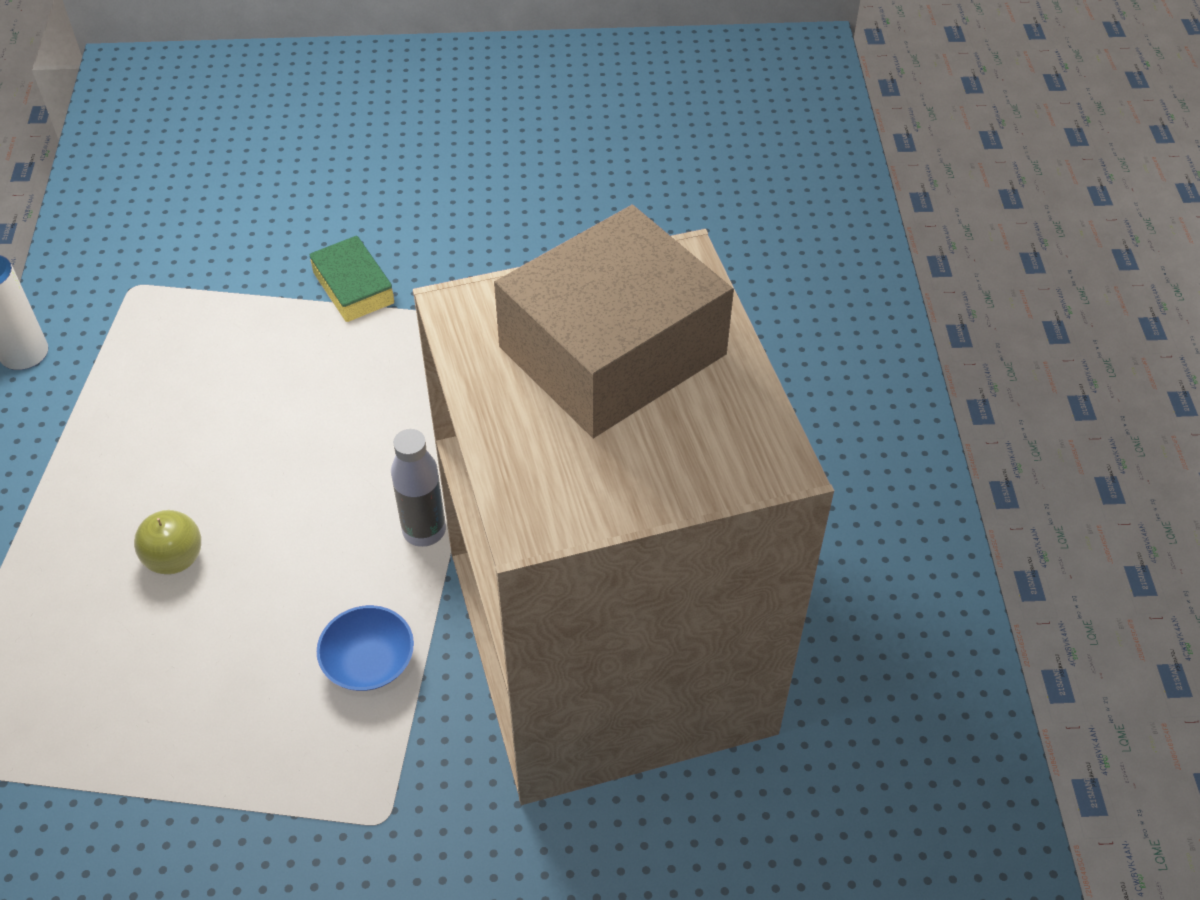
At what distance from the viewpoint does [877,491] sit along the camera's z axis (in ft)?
4.809

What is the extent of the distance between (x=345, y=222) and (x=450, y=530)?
1.694ft

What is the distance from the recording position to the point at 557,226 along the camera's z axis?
67.23 inches

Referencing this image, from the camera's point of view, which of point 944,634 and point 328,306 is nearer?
point 944,634

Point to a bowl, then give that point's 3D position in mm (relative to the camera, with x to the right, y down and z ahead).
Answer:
(365, 647), at (-223, 188, 1345)

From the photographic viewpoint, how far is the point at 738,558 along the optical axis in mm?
1030

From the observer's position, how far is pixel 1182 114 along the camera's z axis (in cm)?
289.5

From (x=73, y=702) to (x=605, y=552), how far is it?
622mm

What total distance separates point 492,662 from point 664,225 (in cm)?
63.0

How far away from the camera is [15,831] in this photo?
1.237 meters

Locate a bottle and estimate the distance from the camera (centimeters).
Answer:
(417, 490), 134.5 centimeters

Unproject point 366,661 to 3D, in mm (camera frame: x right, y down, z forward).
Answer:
(-221, 200, 1336)

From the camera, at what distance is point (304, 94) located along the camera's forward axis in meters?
1.860

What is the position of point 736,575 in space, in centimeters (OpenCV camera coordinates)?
(10.1, 9.3, 104.9)

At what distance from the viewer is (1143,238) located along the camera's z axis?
267.1cm

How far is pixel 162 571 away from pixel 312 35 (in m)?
0.888

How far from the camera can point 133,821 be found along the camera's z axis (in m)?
1.243

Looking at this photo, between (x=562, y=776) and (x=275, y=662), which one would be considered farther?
(x=275, y=662)

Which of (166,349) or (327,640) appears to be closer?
(327,640)
